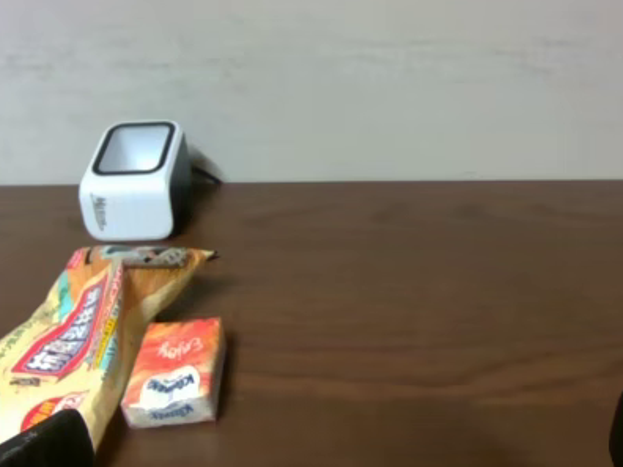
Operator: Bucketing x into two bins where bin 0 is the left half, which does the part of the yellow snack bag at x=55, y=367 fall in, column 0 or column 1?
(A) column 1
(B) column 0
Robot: (B)
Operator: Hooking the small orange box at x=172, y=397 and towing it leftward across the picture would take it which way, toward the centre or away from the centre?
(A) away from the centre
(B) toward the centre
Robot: (A)
